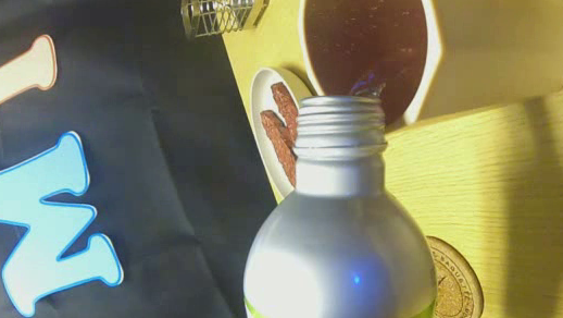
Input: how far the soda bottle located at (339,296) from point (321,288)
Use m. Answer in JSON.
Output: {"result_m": 0.005}
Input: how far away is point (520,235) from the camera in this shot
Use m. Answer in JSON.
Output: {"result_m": 0.190}
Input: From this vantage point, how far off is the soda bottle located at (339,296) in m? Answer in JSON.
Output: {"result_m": 0.082}
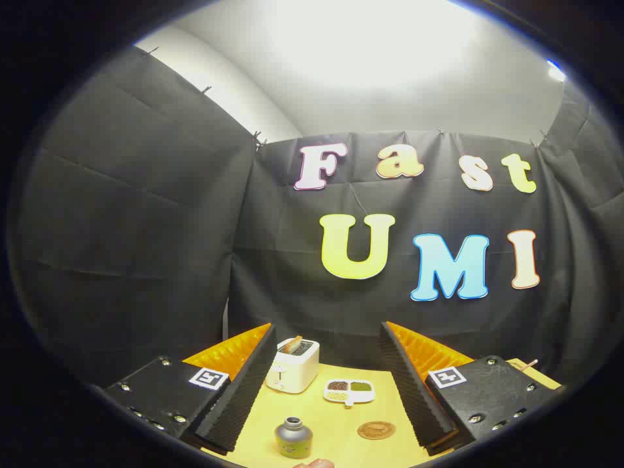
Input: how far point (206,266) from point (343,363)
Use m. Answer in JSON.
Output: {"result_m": 0.776}
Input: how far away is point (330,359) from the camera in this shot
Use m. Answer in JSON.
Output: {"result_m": 0.731}
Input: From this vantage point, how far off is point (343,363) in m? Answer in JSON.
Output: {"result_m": 0.711}
